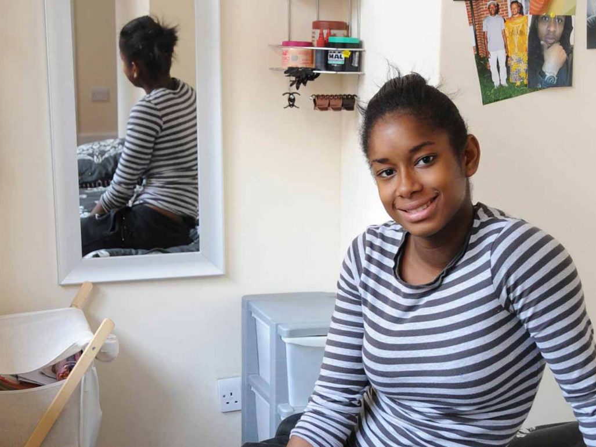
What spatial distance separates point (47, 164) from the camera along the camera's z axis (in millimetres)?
1957

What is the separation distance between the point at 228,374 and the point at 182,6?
3.55 ft

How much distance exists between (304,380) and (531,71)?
2.96ft

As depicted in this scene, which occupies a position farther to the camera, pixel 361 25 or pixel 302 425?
pixel 361 25

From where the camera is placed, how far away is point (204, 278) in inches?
84.0

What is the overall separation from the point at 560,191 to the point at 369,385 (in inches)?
27.2

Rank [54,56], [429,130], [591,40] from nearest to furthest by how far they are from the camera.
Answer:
[429,130] < [591,40] < [54,56]

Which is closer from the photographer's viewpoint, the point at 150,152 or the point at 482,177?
the point at 482,177

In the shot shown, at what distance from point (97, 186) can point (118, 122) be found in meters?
0.19

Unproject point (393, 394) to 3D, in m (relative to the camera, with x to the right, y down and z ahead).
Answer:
(0.15, 0.26, 1.12)

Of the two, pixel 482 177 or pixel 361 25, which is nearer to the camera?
pixel 482 177

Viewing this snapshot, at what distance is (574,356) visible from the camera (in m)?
0.96

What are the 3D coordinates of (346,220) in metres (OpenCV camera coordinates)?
(0.14, -0.01, 2.19)

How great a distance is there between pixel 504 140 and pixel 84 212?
113 centimetres

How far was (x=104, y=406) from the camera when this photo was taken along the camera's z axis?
2.12 metres

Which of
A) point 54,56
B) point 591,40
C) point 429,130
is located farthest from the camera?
point 54,56

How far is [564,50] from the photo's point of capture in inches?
61.2

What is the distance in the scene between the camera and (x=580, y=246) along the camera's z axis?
1.63 metres

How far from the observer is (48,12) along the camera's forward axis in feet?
6.17

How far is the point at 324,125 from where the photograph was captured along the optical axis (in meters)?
2.18

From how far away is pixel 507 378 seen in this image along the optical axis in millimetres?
1016

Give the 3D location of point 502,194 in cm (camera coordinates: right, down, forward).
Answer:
(46, -7, 164)

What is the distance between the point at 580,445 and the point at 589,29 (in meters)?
0.85
